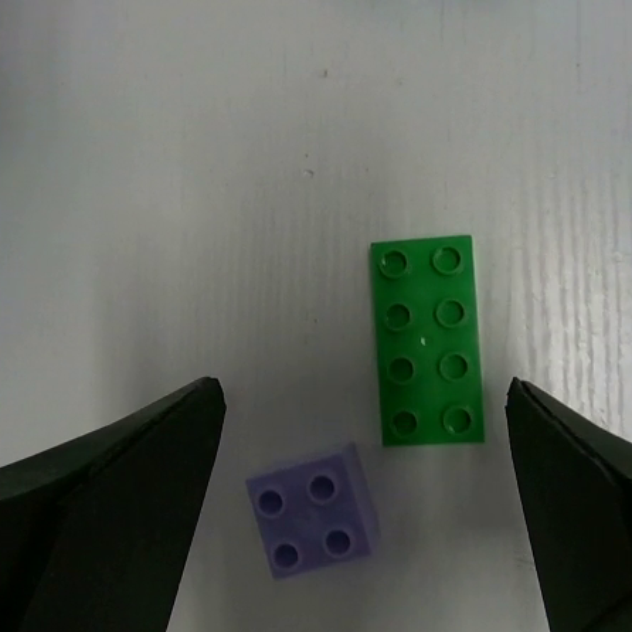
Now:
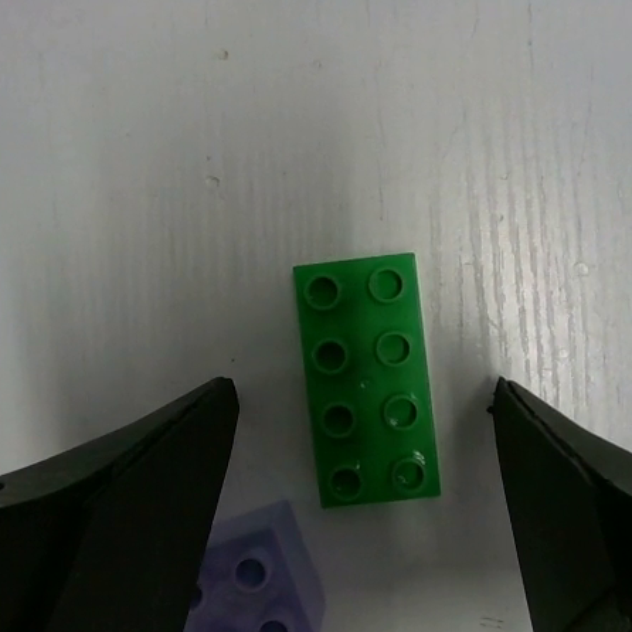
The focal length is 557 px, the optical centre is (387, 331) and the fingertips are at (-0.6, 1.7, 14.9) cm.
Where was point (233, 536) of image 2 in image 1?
[308, 458]
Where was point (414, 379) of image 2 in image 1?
[467, 339]
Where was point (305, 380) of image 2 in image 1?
[375, 335]
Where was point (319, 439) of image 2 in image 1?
[384, 385]
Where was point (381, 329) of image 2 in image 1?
[441, 296]
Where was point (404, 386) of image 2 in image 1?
[458, 344]
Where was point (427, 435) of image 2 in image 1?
[475, 387]
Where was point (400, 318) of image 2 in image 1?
[457, 288]
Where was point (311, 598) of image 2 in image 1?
[368, 517]
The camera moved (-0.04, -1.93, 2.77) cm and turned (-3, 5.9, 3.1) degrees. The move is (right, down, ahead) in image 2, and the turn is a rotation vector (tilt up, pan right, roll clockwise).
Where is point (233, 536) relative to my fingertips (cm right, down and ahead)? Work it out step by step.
Match in image 1: (308, 458)
Lens distortion: small
Corrected for the turn = (308, 458) rotated by (3, -5.9, -3.1) degrees = (256, 435)
Disparity in y = 435 - 536 = -101 px
Pixels from centre = 435 - 331 = 104 px
Depth = (focal length × move down - pixels from centre × move ahead) / disparity = (557 × (-1.93) - 104 × 2.77) / (-101) = (-1075.01 - 288.08) / (-101) = -1363.09 / (-101) = 13.5 cm
Right of the camera = (x - centre x) × depth / focal length = (233 - 387) × 13.5 / 557 = -3.7 cm
Down from the camera = (y - centre y) × depth / focal length = (536 - 331) × 13.5 / 557 = 5.0 cm
Offset = (right, down, depth) - fingertips = (-3.7, 5.0, 13.5) - (-0.6, 1.7, 14.9) = (-3.1, 3.3, -1.4) cm
Between the fingers? maybe
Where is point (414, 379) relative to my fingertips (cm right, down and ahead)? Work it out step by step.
Match in image 1: (467, 339)
Lens distortion: small
Corrected for the turn = (467, 339) rotated by (3, -5.9, -3.1) degrees = (409, 307)
Disparity in y = 307 - 379 = -72 px
Pixels from centre = 307 - 331 = -24 px
Depth = (focal length × move down - pixels from centre × move ahead) / disparity = (557 × (-1.93) - (-24) × 2.77) / (-72) = (-1075.01 - (-66.48)) / (-72) = -1008.53 / (-72) = 14.0 cm
Right of the camera = (x - centre x) × depth / focal length = (414 - 387) × 14.0 / 557 = 0.7 cm
Down from the camera = (y - centre y) × depth / focal length = (379 - 331) × 14.0 / 557 = 1.2 cm
Offset = (right, down, depth) - fingertips = (0.7, 1.2, 14.0) - (-0.6, 1.7, 14.9) = (1.3, -0.5, -0.9) cm
Between the fingers? maybe
